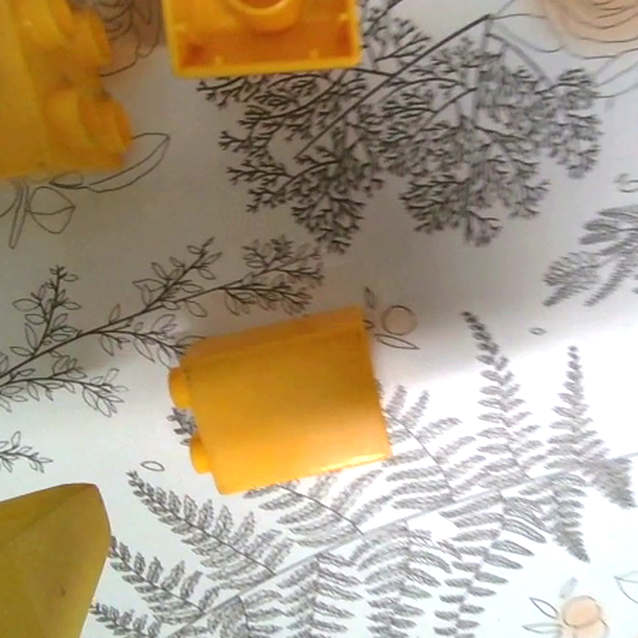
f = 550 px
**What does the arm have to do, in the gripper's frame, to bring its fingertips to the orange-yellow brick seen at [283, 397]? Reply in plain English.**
You'd move 0.019 m to the left, 0.005 m up and 0.023 m forward.

